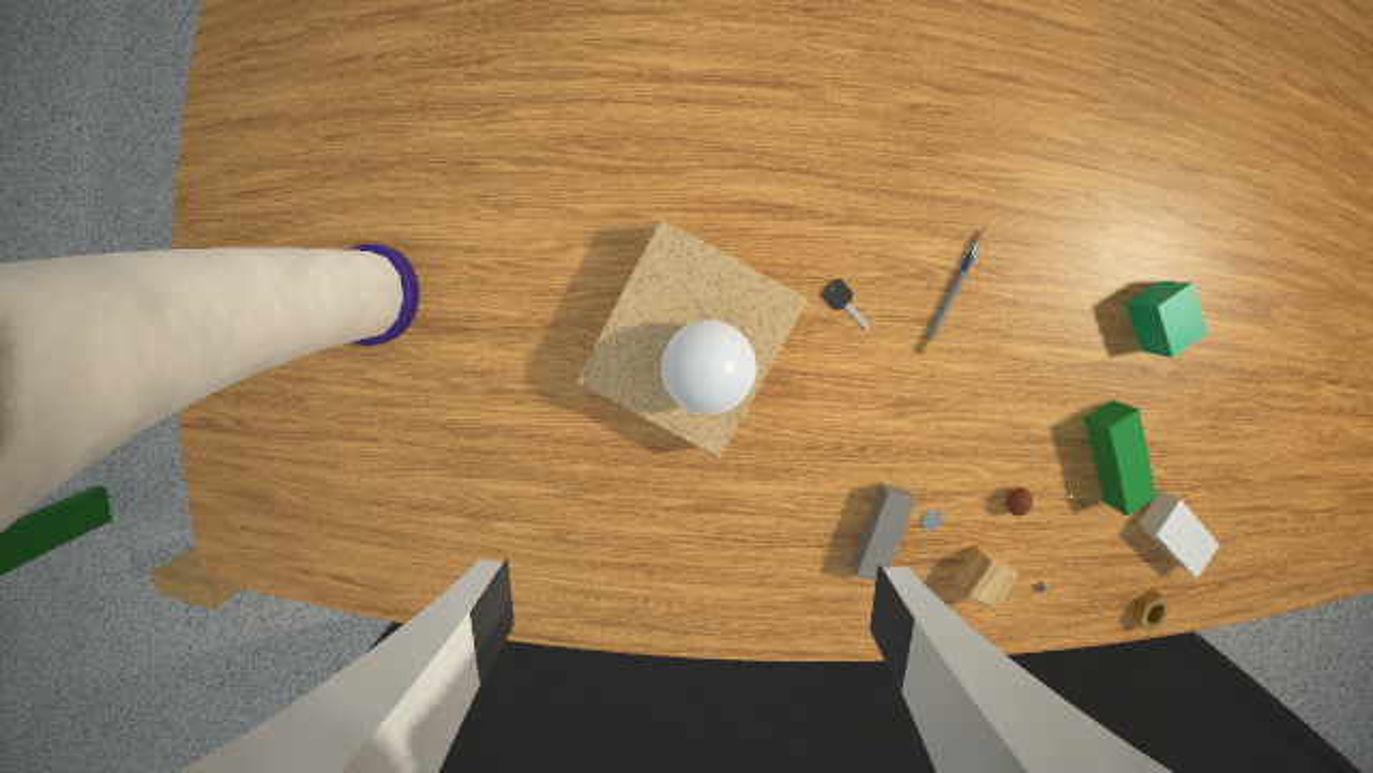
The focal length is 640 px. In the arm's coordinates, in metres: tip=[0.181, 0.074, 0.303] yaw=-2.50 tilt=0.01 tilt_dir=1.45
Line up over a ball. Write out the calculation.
Ball: pixel (709, 368)
Going straight down, the gripper lands at: (700, 385)
Error right in the image ≈ 0.005 m
Error up in the image ≈ 0.012 m
Image right, in the arm's axes = (cos(yaw), sin(yaw)) = (cos(-2.50), sin(-2.50)) = (-0.801, -0.598)
Image up, in the arm's axes = (-sin(yaw), cos(yaw)) = (0.598, -0.801)
Move = error right × image right + error up × image up = 0.005 × (-0.801, -0.598) + 0.012 × (0.598, -0.801) = (0.003, -0.013) m
New position = tip + move = (0.181, 0.074) + (0.003, -0.013) = (0.184, 0.061) m
Distance to move = √(0.003² + (-0.013)²) = 0.013 m
Lined up before the move (within 0.02 m)? 0.013 < 0.02, so yes
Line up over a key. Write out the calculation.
Key: pixel (842, 299)
Going straight down, the gripper lands at: (700, 385)
Error right in the image ≈ 0.116 m
Error up in the image ≈ 0.057 m
Image right, in the arm's axes = (cos(yaw), sin(yaw)) = (cos(-2.50), sin(-2.50)) = (-0.801, -0.598)
Image up, in the arm's axes = (-sin(yaw), cos(yaw)) = (0.598, -0.801)
Move = error right × image right + error up × image up = 0.116 × (-0.801, -0.598) + 0.057 × (0.598, -0.801) = (-0.059, -0.115) m
New position = tip + move = (0.181, 0.074) + (-0.059, -0.115) = (0.122, -0.041) m
Distance to move = √((-0.059)² + (-0.115)²) = 0.129 m
Lined up before the move (within 0.02 m)? 0.129 ≥ 0.02, so no
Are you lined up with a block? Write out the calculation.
Block: pixel (882, 531)
Going straight down, the gripper lands at: (700, 385)
Error right in the image ≈ 0.159 m
Error up in the image ≈ -0.136 m
Image right, in the arm's axes = (cos(yaw), sin(yaw)) = (cos(-2.50), sin(-2.50)) = (-0.801, -0.598)
Image up, in the arm's axes = (-sin(yaw), cos(yaw)) = (0.598, -0.801)
Move = error right × image right + error up × image up = 0.159 × (-0.801, -0.598) + (-0.136) × (0.598, -0.801) = (-0.209, 0.014) m
New position = tip + move = (0.181, 0.074) + (-0.209, 0.014) = (-0.028, 0.088) m
Distance to move = √((-0.209)² + 0.014²) = 0.209 m
Lined up (within 0.02 m)? 0.209 ≥ 0.02, so no
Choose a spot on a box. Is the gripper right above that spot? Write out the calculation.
Box: pixel (676, 299)
Going straight down, the gripper lands at: (700, 385)
Error right in the image ≈ -0.018 m
Error up in the image ≈ 0.055 m
Image right, in the arm's axes = (cos(yaw), sin(yaw)) = (cos(-2.50), sin(-2.50)) = (-0.801, -0.598)
Image up, in the arm's axes = (-sin(yaw), cos(yaw)) = (0.598, -0.801)
Move = error right × image right + error up × image up = -0.018 × (-0.801, -0.598) + 0.055 × (0.598, -0.801) = (0.047, -0.033) m
New position = tip + move = (0.181, 0.074) + (0.047, -0.033) = (0.228, 0.041) m
Distance to move = √(0.047² + (-0.033)²) = 0.057 m
Lined up (within 0.02 m)? 0.057 ≥ 0.02, so no
